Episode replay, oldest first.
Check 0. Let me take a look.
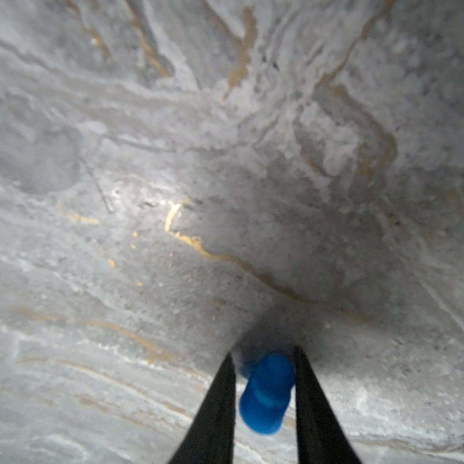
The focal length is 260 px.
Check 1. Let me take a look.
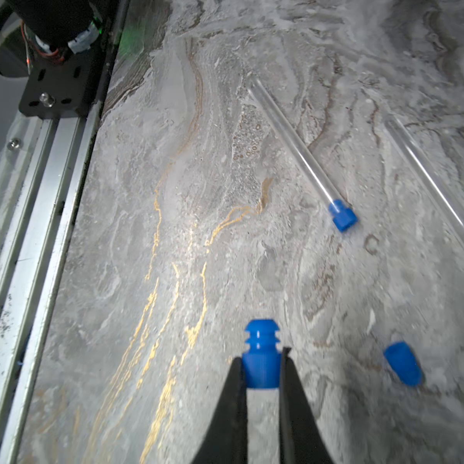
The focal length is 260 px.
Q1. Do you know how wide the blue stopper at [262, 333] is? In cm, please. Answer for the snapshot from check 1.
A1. 1.3

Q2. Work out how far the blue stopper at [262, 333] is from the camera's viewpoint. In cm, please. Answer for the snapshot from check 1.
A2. 9.2

